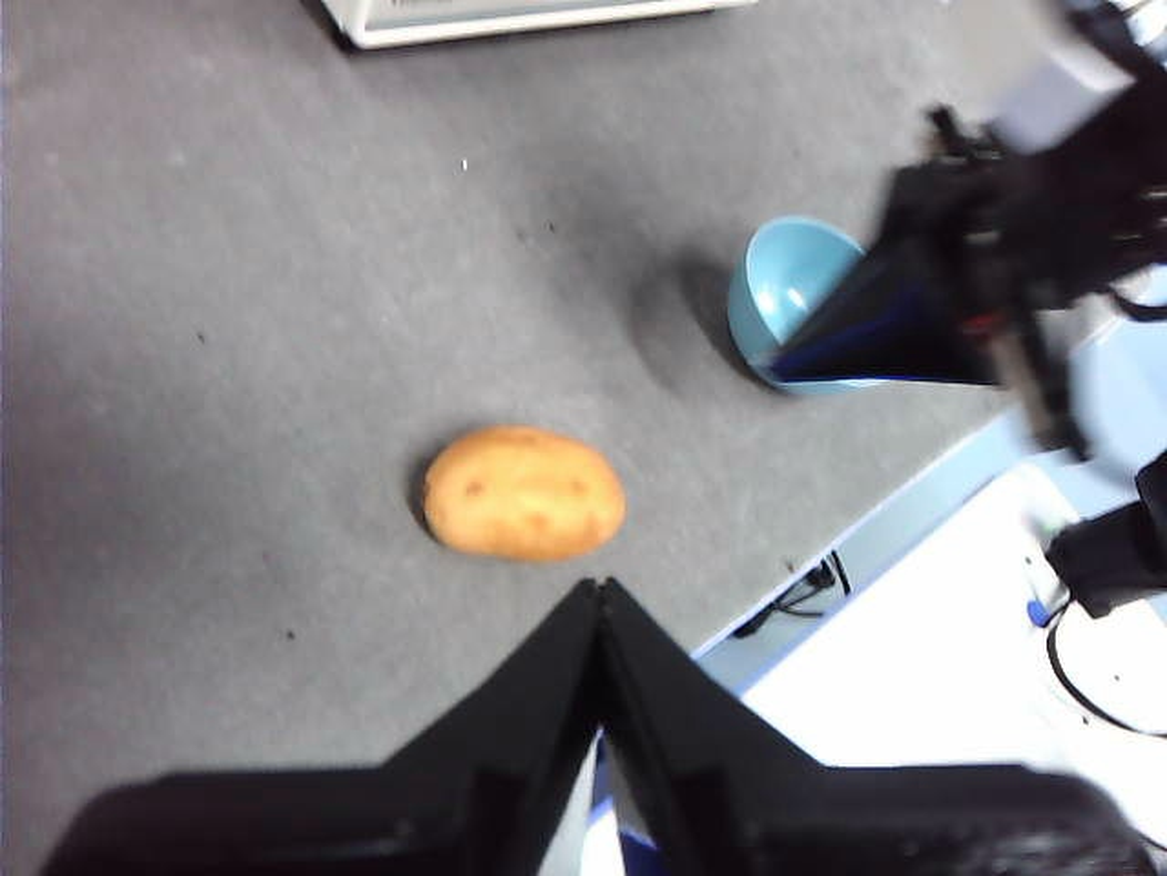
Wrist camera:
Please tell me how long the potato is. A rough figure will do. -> 98 mm.
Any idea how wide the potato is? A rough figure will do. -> 65 mm.
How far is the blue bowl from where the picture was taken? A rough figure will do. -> 553 mm.
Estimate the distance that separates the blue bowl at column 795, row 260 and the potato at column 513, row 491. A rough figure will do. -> 282 mm.
